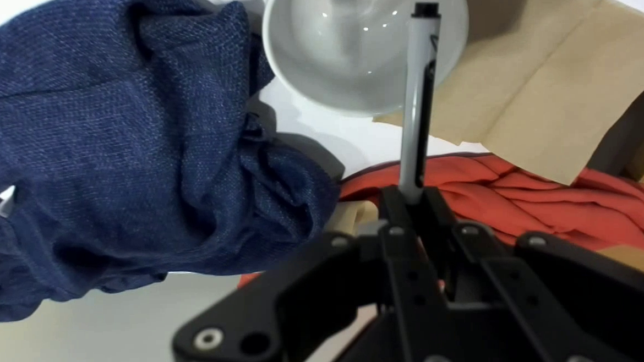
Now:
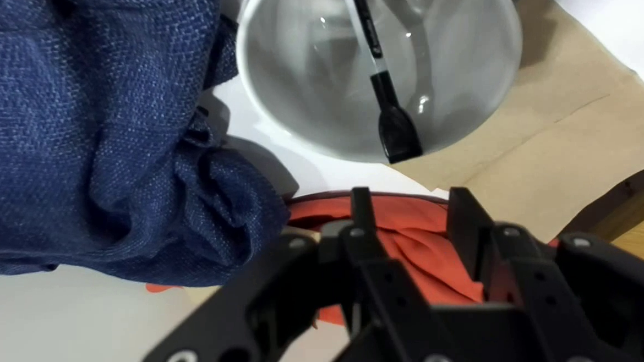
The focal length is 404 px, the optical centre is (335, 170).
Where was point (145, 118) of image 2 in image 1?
[212, 124]
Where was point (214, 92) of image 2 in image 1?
[260, 97]
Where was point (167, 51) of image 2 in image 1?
[219, 66]
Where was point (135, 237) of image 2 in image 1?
[221, 229]
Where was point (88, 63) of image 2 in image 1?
[167, 90]
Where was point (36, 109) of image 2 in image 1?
[137, 133]
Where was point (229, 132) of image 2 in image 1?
[278, 130]
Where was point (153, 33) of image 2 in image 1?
[208, 54]
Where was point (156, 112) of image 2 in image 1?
[220, 117]
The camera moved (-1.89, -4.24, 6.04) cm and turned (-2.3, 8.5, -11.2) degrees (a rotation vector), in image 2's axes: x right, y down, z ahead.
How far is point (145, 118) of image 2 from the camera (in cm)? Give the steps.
Same point in image 1: (212, 124)
Lens distortion: small
With the camera's turn undone = (212, 124) rotated by (2.3, -8.5, 11.2) degrees = (156, 74)
Disparity in y = 74 − 118 = -44 px
Pixels from centre = 74 − 170 = -96 px
Depth = (focal length × move down − pixels from centre × move ahead) ÷ disparity = (404 × (-4.24) − (-96) × 6.04) ÷ (-44) = (-1712.96 − (-579.84)) ÷ (-44) = -1133.12 ÷ (-44) = 25.8 cm
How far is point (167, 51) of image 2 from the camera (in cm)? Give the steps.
Same point in image 1: (219, 66)
Lens distortion: small
With the camera's turn undone = (219, 66) rotated by (2.3, -8.5, 11.2) degrees = (175, 15)
Disparity in y = 15 − 51 = -36 px
Pixels from centre = 15 − 170 = -155 px
Depth = (focal length × move down − pixels from centre × move ahead) ÷ disparity = (404 × (-4.24) − (-155) × 6.04) ÷ (-36) = (-1712.96 − (-936.2)) ÷ (-36) = -776.76 ÷ (-36) = 21.6 cm
